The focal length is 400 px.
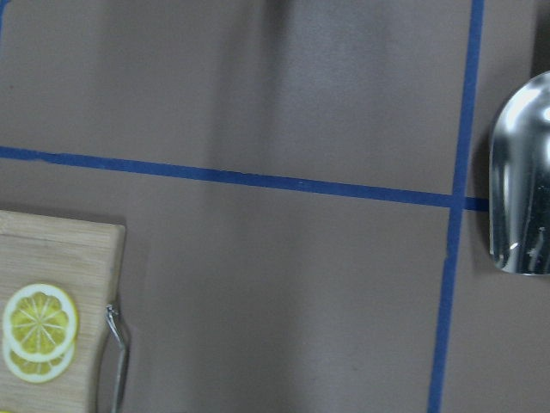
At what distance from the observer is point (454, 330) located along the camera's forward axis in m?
0.308

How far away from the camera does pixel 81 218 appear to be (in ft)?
1.080

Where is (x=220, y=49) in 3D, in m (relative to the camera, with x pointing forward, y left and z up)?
(0.331, 0.046, 0.129)

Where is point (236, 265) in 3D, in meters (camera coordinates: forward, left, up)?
(0.321, 0.032, -0.049)

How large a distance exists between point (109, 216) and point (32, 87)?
13.1 centimetres

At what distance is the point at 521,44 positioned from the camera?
12.43 inches

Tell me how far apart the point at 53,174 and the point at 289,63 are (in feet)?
0.713

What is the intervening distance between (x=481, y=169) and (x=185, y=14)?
274 mm

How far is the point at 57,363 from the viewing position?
303 millimetres

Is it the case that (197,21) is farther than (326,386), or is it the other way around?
(197,21)

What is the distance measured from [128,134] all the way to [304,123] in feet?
0.481

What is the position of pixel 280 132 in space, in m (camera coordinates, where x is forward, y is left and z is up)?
(0.324, -0.004, 0.059)

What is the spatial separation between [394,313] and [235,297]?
12.7 cm

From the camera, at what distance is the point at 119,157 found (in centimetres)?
33.1

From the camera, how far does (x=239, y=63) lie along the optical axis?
32.9cm

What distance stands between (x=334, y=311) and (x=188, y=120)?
19.6 centimetres

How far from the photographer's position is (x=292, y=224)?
1.049 feet

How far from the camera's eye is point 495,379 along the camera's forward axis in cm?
30.4

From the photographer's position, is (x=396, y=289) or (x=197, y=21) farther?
(x=197, y=21)

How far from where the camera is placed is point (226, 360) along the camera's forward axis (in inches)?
12.48
